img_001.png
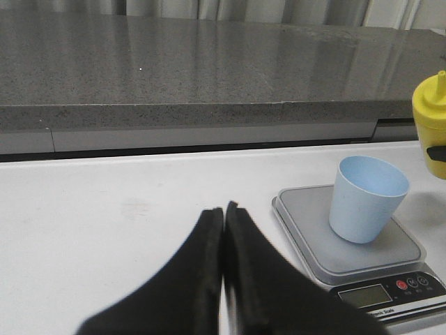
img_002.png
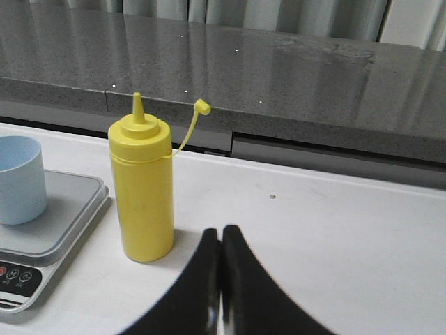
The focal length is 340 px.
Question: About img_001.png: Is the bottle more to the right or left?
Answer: Right

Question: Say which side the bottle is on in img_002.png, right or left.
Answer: Left

